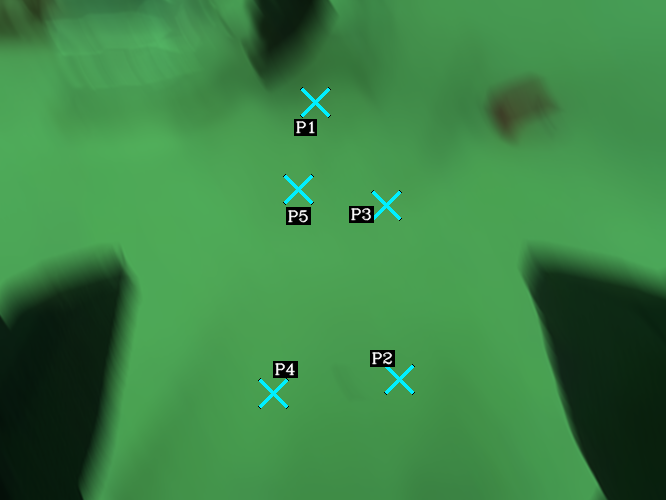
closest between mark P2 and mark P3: mark P2
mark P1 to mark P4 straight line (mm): 208
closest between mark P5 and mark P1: mark P5
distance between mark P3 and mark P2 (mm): 98
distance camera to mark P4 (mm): 188
